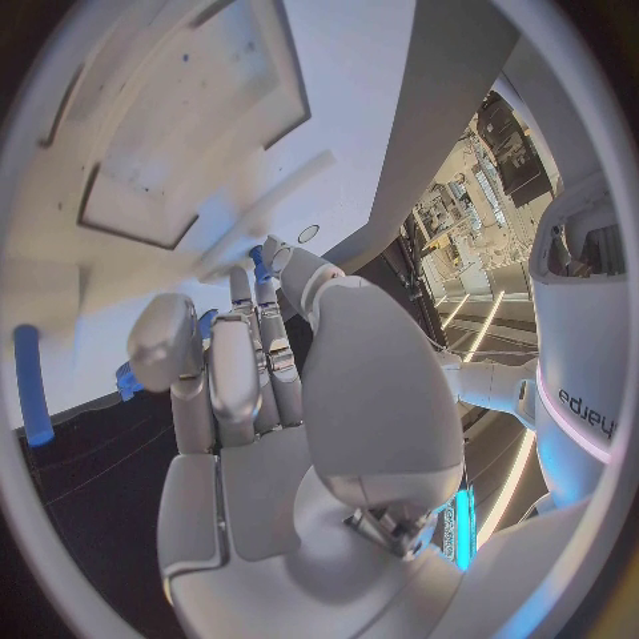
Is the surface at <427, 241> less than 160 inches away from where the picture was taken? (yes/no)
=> Yes
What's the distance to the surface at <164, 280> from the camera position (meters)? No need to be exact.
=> 0.09 meters
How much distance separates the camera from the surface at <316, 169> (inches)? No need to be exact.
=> 4 inches
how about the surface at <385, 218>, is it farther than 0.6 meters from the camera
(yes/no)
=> No
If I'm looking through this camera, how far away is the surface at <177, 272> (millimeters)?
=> 94 millimeters
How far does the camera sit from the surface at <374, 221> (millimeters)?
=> 269 millimeters
